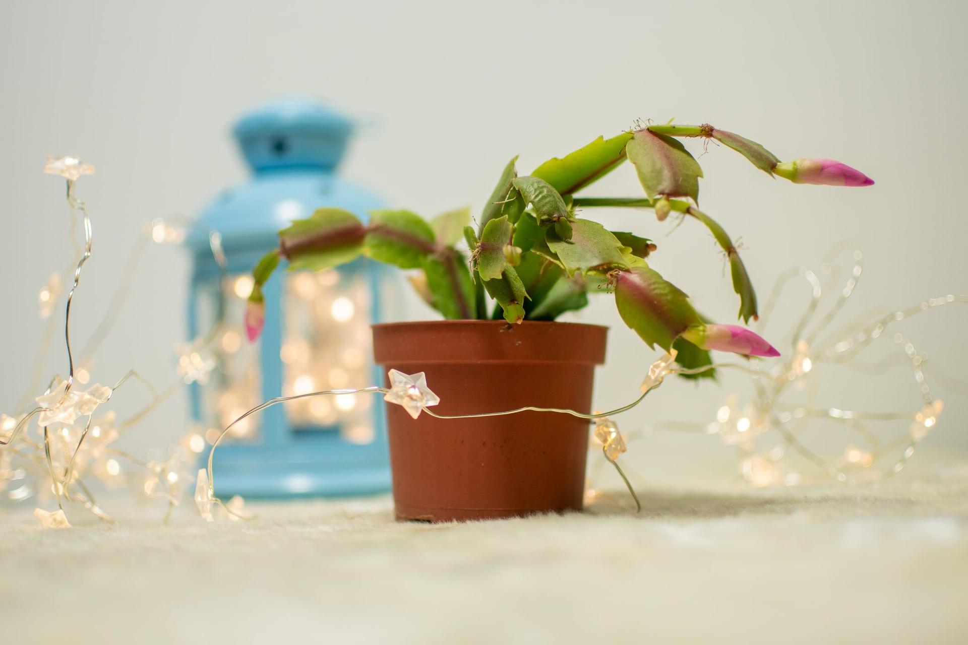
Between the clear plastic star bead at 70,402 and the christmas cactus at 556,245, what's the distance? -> 18 cm.
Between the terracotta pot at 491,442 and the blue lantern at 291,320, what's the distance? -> 21 cm.
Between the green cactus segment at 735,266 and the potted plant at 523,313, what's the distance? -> 7 cm.
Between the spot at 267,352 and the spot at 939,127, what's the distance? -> 46 cm.
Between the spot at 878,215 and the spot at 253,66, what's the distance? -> 42 cm.
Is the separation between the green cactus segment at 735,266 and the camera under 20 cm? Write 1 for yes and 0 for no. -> 0
